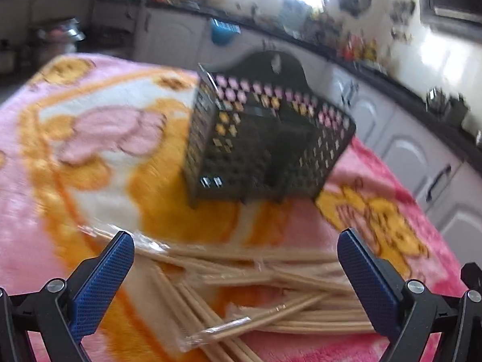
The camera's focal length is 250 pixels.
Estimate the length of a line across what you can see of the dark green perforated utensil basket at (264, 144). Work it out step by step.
Actual span ~ 13.9 cm
Edge pixels: (261, 199), (279, 83)
Span in the image = sqrt((279 - 261)**2 + (199 - 83)**2) = 117 px
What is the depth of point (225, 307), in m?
0.170
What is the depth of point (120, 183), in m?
0.243
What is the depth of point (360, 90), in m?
1.069
